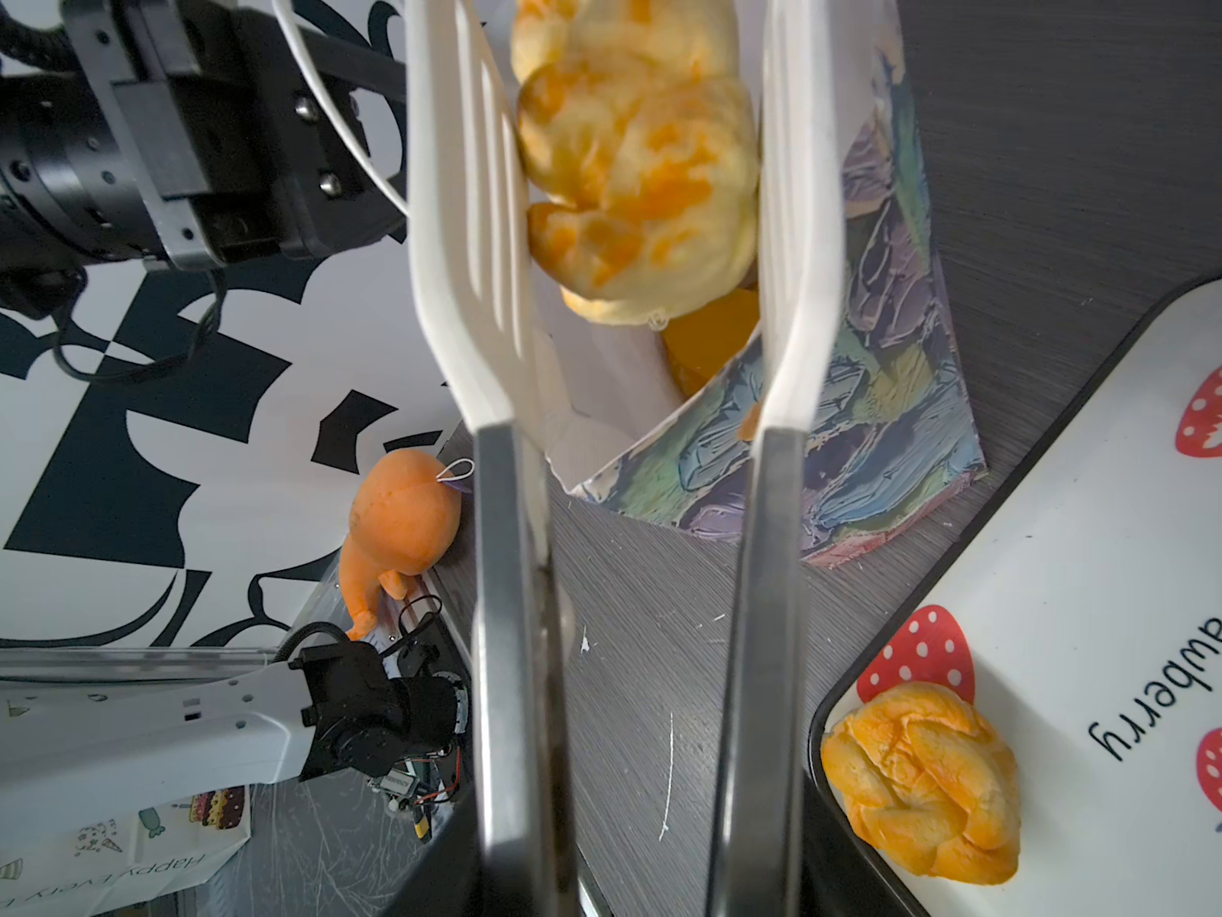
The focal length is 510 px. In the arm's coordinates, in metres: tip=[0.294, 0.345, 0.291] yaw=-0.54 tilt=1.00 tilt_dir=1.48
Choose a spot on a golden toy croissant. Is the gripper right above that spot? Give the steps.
Golden toy croissant: pixel (638, 144)
Spot straight below the gripper: (880, 712)
Error right in the image ~ 0.024 m (measured in the arm's xy plane; from this camera angle, the point appears left of the landing spot)
Error up in the image ~ 0.097 m
Image right, in the arm's axes = (cos(yaw), sin(yaw)) = (cos(-0.54), sin(-0.54)) = (0.858, -0.514)
Image up, in the arm's axes = (-sin(yaw), cos(yaw)) = (0.514, 0.858)
Move = error right * image right + error up * image up = 0.024 * (0.858, -0.514) + 0.097 * (0.514, 0.858) = (0.070, 0.071) m
Goal = tip + move = (0.294, 0.345) + (0.070, 0.071) = (0.364, 0.416) m
Distance to move = sqrt(0.070**2 + 0.071**2) = 0.100 m
Lined up (within 0.02 m)? 0.100 >= 0.02, so no
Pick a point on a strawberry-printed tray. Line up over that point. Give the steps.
Strawberry-printed tray: pixel (1162, 613)
Spot straight below the gripper: (880, 712)
Error right in the image ~ 0.129 m
Error up in the image ~ 0.042 m
Image right, in the arm's axes = (cos(yaw), sin(yaw)) = (cos(-0.54), sin(-0.54)) = (0.858, -0.514)
Image up, in the arm's axes = (-sin(yaw), cos(yaw)) = (0.514, 0.858)
Move = error right * image right + error up * image up = 0.129 * (0.858, -0.514) + 0.042 * (0.514, 0.858) = (0.132, -0.030) m
Goal = tip + move = (0.294, 0.345) + (0.132, -0.030) = (0.426, 0.315) m
Distance to move = sqrt(0.132**2 + (-0.030)**2) = 0.135 m
Lined up before moving (within 0.02 m)? 0.135 >= 0.02, so no
